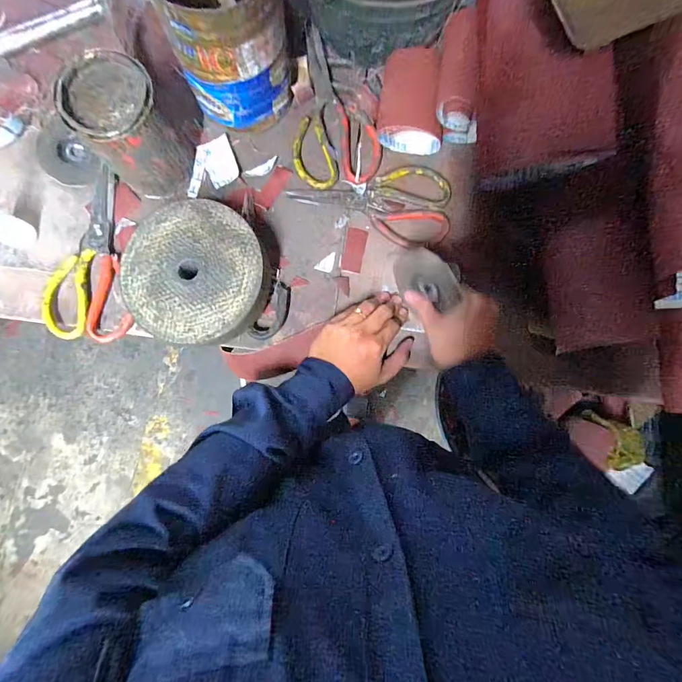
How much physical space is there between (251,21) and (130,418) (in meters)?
1.357

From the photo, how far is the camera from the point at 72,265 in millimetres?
462

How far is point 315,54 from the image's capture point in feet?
1.599

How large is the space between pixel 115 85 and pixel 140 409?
4.023ft

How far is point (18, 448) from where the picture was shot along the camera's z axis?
1.357 m

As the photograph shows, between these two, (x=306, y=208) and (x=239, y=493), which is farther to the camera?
(x=306, y=208)

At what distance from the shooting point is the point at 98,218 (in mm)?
472

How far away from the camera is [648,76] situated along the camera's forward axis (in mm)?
367

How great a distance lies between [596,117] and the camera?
381mm

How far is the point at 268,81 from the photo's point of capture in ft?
1.404

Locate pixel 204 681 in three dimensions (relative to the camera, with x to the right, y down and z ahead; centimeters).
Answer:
(-6.5, 16.2, 17.9)

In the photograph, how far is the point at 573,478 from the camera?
0.363 meters

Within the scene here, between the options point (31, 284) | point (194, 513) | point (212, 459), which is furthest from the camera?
point (31, 284)

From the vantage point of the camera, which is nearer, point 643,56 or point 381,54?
point 643,56

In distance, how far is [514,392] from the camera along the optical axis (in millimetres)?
414

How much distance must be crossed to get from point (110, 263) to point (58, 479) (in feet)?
4.243

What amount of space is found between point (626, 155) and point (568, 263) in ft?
0.379

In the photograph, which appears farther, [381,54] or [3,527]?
[3,527]

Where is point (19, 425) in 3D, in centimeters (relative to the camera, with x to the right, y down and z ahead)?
(-115.9, 30.4, 135.0)

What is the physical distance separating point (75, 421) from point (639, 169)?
167.4cm

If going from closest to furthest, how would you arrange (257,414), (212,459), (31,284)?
(212,459)
(257,414)
(31,284)

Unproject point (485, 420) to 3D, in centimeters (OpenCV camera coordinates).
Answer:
(15.8, 8.7, 41.1)
